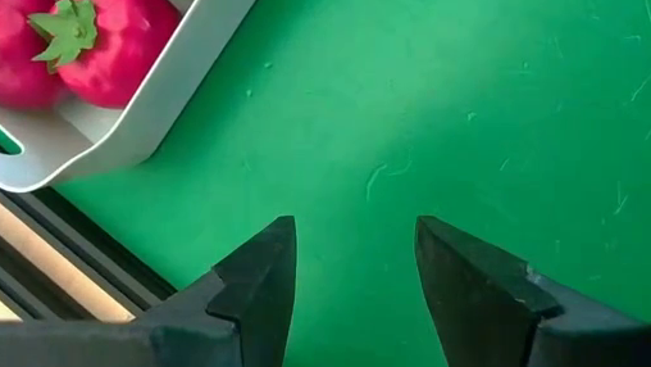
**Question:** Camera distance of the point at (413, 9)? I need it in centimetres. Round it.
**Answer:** Approx. 22 centimetres

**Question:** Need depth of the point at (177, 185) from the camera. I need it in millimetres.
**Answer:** Approx. 258 millimetres

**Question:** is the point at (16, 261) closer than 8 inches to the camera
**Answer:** No

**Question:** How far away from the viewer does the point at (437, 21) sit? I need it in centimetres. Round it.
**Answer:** Approx. 22 centimetres

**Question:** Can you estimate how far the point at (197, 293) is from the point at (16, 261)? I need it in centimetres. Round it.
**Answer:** Approx. 28 centimetres

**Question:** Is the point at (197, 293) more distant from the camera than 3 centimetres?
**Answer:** Yes

